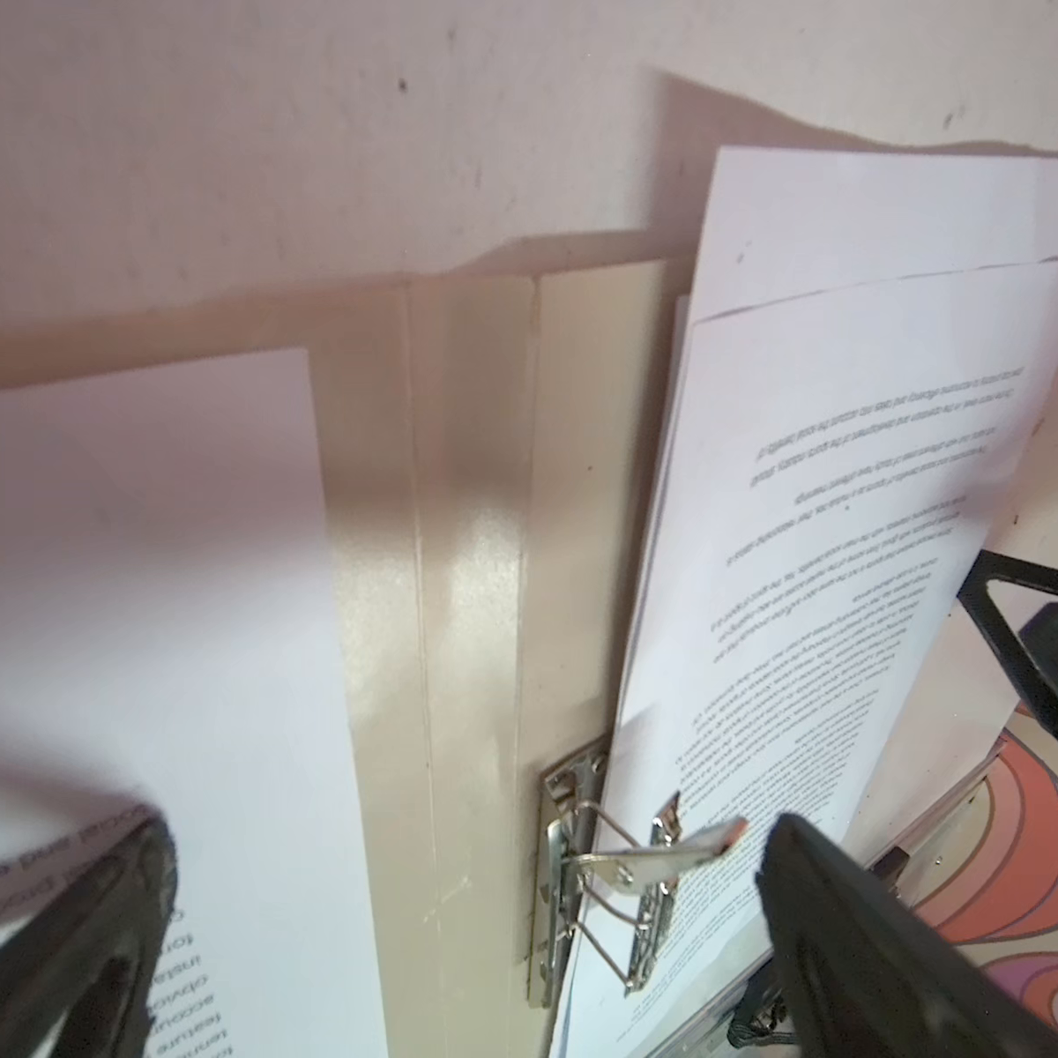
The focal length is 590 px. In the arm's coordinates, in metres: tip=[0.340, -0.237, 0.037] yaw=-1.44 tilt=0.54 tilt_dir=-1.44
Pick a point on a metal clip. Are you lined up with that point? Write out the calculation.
Metal clip: pixel (642, 872)
Going straight down, the gripper lands at: (383, 750)
Gap right in the image ≈ 0.073 m
Gap up in the image ≈ -0.075 m
Image right, in the arm's axes = (cos(yaw), sin(yaw)) = (cos(-1.44), sin(-1.44)) = (0.130, -0.991)
Image up, in the arm's axes = (-sin(yaw), cos(yaw)) = (0.991, 0.130)
Move = gap right × image right + gap up × image up = 0.073 × (0.130, -0.991) + (-0.075) × (0.991, 0.130) = (-0.065, -0.082) m
Goal = tip + move = (0.340, -0.237) + (-0.065, -0.082) = (0.275, -0.319) m
Length of the move = √((-0.065)² + (-0.082)²) = 0.105 m
Lined up (within 0.02 m)? 0.105 ≥ 0.02, so no
